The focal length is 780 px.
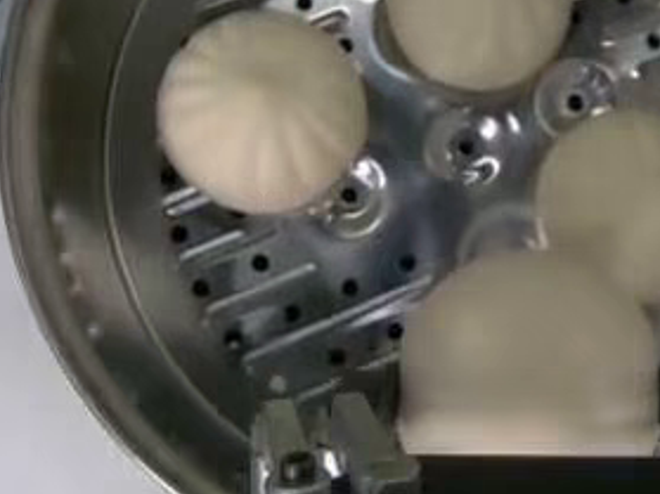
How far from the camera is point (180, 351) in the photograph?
1.025 ft

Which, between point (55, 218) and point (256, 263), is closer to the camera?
point (55, 218)

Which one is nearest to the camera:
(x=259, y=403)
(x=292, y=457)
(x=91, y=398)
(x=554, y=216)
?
(x=292, y=457)

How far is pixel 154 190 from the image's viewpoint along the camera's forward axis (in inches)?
12.61

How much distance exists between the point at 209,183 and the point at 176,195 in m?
0.03

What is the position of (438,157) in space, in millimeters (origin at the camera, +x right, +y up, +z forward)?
(44, 36, 310)

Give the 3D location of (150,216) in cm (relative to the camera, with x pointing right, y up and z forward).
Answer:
(-6.7, 1.2, 31.8)

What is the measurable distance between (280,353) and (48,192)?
0.340ft

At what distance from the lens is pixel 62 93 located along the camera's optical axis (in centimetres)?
28.0

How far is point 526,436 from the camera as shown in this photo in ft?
0.68

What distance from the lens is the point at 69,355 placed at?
247 mm

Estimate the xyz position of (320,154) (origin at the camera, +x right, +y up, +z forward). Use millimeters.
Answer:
(-2, 33, 282)

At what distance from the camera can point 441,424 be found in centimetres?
21.5

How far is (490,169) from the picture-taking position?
307 millimetres

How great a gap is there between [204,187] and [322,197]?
45mm

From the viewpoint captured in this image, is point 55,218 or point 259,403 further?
point 259,403

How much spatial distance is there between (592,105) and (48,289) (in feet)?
0.68

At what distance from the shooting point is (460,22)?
0.28 m

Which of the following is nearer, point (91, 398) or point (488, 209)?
point (91, 398)

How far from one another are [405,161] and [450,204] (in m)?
0.03

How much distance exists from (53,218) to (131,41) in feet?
0.30

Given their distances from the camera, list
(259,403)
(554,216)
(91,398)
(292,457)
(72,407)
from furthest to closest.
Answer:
1. (72,407)
2. (259,403)
3. (554,216)
4. (91,398)
5. (292,457)

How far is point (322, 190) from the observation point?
29.5 centimetres
